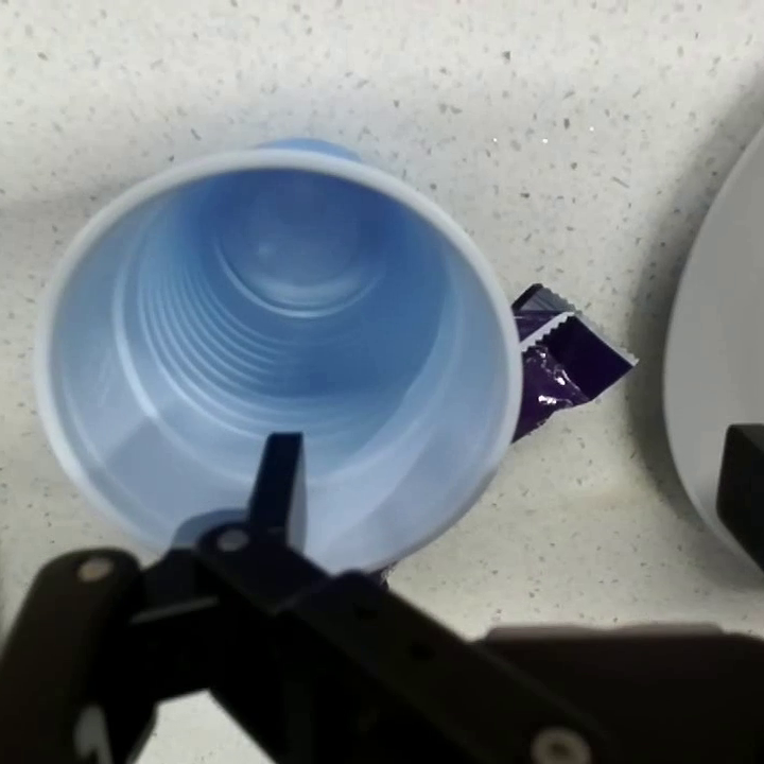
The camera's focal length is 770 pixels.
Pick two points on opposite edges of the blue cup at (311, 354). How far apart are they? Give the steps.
Physical span: about 8.8 cm
Opposite edges: (40, 330), (519, 374)
Span in pixels = sqrt((519 - 40)^2 + (374 - 330)^2) = 481 px
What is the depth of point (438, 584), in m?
0.33
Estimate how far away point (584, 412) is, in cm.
29.0
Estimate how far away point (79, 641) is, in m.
0.09
